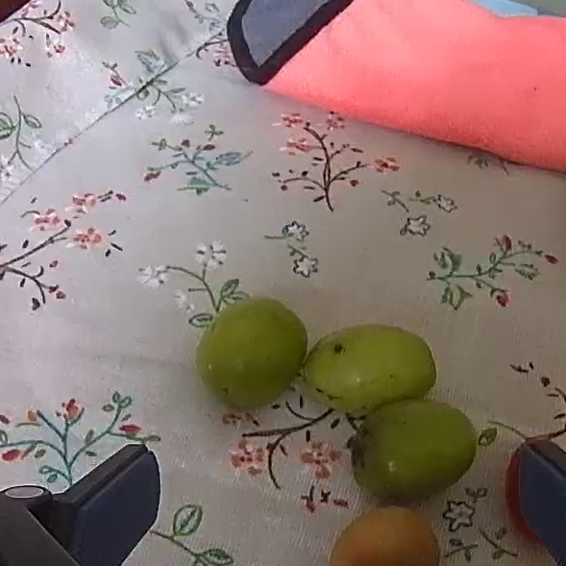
In reality, the green fruit located at (413,449) is 3 centimeters wide.
Straight-line distance, the brown kiwi-like fruit located at (386,557) to the pink towel located at (391,50): 22 centimeters.
